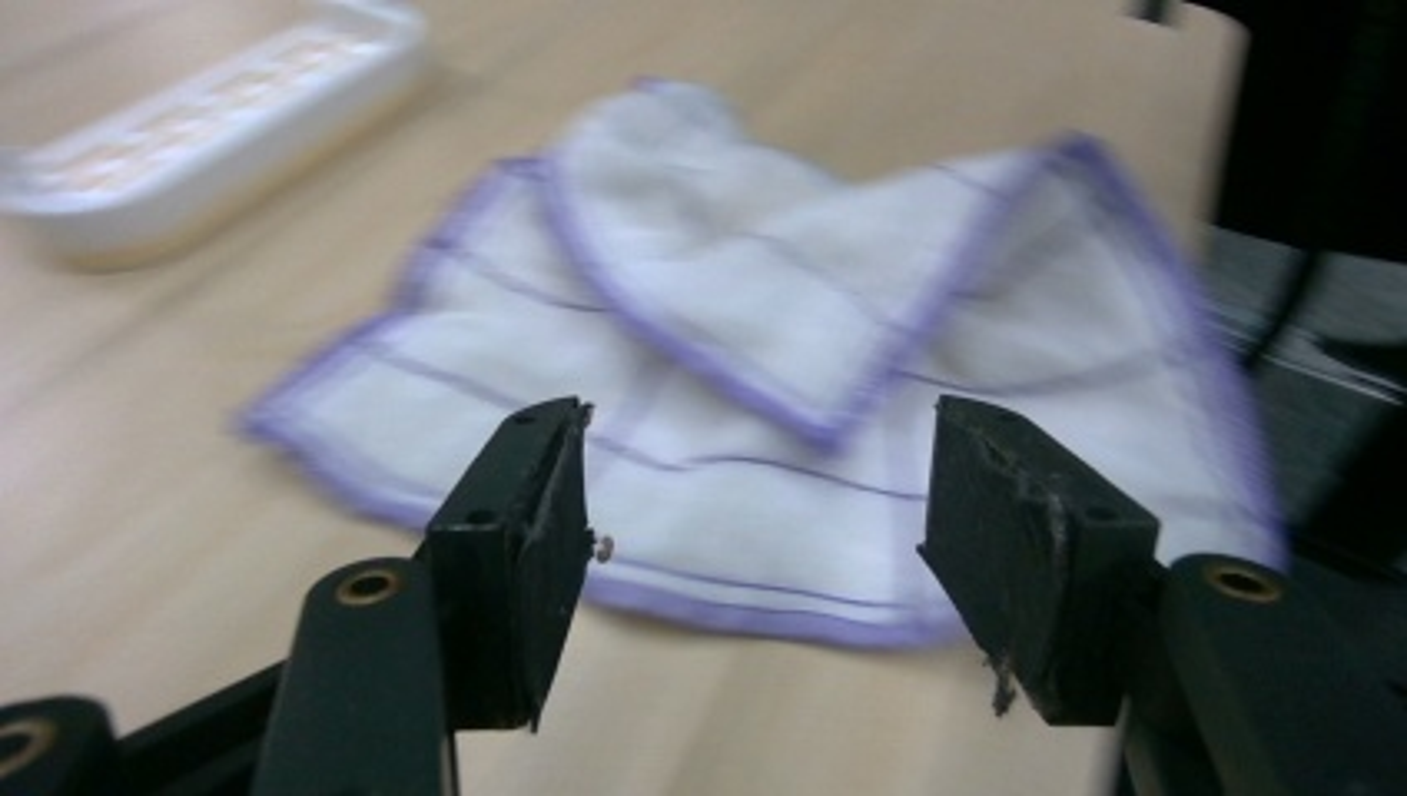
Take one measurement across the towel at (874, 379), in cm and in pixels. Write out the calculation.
Actual size ~ 26.4 cm
Edges: (384, 315), (1256, 430)
Apparent size = sqrt((1256 - 384)**2 + (430 - 315)**2) = 880 px
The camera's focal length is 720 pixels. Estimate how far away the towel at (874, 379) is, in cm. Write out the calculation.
Depth = focal length * actual size / apparent size = 720 * 26.4 / 880 = 21.6 cm
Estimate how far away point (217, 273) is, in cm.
23.9
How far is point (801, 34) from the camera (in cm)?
35.8
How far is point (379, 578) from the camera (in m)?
0.07
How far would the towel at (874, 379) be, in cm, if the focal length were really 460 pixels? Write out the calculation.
Depth = focal length * actual size / apparent size = 460 * 26.4 / 880 = 13.8 cm
